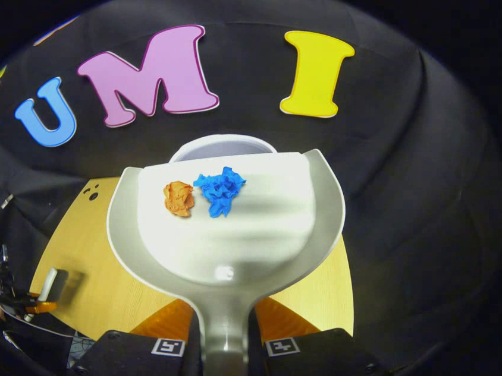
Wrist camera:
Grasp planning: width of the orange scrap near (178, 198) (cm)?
about 2.7 centimeters

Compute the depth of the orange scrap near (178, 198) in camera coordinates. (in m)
about 0.165 meters

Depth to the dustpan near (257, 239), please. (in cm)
about 15.4 centimeters

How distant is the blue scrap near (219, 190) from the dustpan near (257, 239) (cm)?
about 5.9 centimeters

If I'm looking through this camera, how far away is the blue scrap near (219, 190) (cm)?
about 16.8 centimeters

